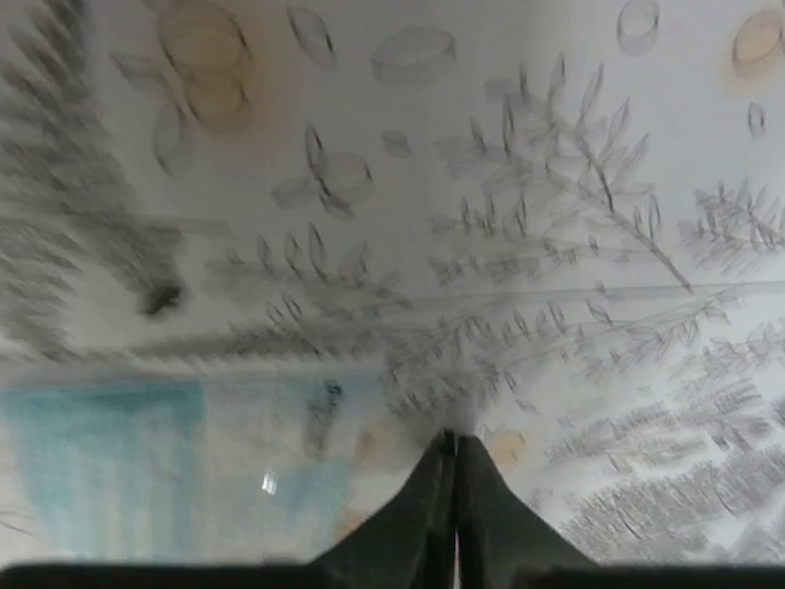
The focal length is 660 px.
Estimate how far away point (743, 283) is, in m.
0.145
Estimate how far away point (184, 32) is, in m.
0.072
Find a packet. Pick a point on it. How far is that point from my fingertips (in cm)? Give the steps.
Where the fingertips would meet: at (455, 445), depth ≈ 14.9 cm
Packet: at (186, 459), depth ≈ 12.4 cm
Forward = object depth - fingertip depth = 12.4 - 14.9 = -2.5 cm
Right of the fingertips ≈ -5.1 cm
Down from the fingertips ≈ 0.0 cm
Total distance = sqrt(forward^2 + right^2 + down^2) = sqrt((-2.5)^2 + (-5.1)^2 + 0.0^2) = 5.7 cm
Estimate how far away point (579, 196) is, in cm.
11.0
